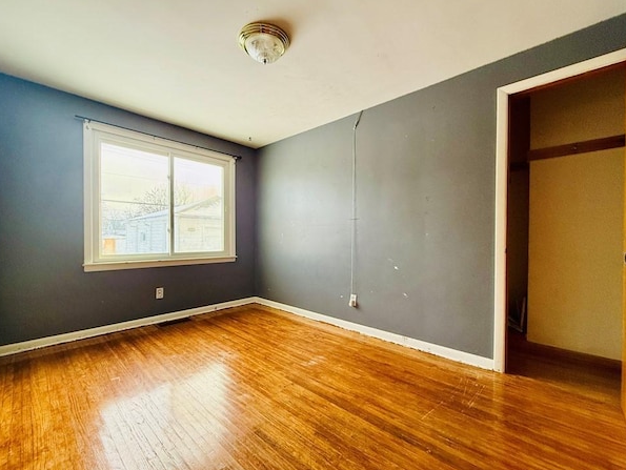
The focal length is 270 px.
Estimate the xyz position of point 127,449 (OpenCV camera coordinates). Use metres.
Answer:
(-0.93, 1.07, 1.30)

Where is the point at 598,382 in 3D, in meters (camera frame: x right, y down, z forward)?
(2.07, 1.07, 1.95)

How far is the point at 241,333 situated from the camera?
2.93 m

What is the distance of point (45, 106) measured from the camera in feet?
8.28

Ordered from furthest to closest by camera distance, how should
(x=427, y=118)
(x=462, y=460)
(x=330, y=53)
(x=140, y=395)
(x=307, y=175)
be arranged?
(x=307, y=175), (x=427, y=118), (x=330, y=53), (x=140, y=395), (x=462, y=460)

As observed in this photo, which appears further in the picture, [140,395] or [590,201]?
[590,201]

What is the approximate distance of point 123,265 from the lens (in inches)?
117

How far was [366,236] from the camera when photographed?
299cm

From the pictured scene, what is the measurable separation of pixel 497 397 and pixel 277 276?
287 centimetres

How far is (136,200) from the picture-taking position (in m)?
3.11

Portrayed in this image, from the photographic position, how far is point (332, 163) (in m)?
3.34

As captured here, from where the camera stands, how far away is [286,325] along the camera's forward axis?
3.22 metres

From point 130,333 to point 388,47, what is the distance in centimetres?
363

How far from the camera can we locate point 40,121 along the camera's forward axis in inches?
98.2

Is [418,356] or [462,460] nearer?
[462,460]

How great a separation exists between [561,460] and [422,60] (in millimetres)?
2624

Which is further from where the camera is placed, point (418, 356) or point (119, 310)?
point (119, 310)

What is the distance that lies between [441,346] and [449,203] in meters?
1.28

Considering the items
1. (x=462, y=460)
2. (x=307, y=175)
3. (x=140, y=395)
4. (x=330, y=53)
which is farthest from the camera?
(x=307, y=175)

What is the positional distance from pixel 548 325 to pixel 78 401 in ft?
12.6

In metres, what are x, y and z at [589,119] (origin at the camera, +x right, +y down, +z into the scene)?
(2.42, -1.01, 2.41)

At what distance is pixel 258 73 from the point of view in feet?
7.62

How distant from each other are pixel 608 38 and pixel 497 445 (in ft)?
8.37
